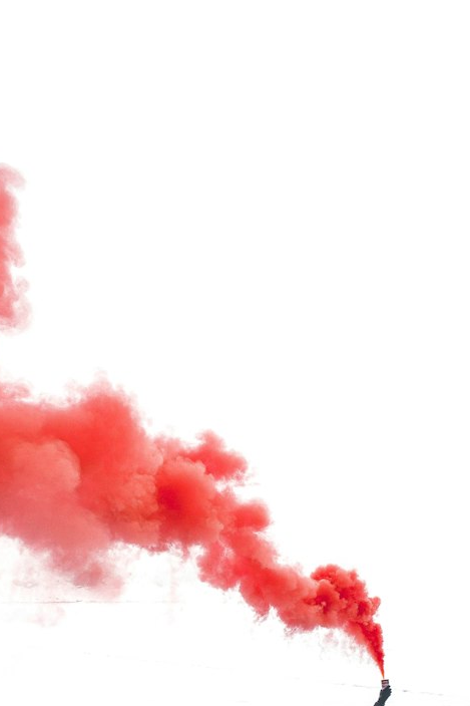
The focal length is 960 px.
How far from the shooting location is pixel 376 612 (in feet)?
35.1

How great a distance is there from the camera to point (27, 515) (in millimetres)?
9508

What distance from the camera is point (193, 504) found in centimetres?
1051

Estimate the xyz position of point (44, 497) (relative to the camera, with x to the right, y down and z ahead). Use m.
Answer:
(-1.83, 1.43, 9.49)

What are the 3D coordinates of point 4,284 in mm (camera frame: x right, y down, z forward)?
(-2209, -621, 9807)

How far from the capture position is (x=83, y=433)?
10128mm

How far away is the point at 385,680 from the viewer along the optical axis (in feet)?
27.3

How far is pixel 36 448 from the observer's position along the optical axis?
954 cm

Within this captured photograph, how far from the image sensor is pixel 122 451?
1010cm

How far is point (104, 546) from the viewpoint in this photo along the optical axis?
33.3 feet

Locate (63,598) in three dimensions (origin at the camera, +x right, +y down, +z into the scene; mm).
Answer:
(-2026, 2925, 11421)

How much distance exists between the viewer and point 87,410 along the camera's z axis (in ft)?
33.8
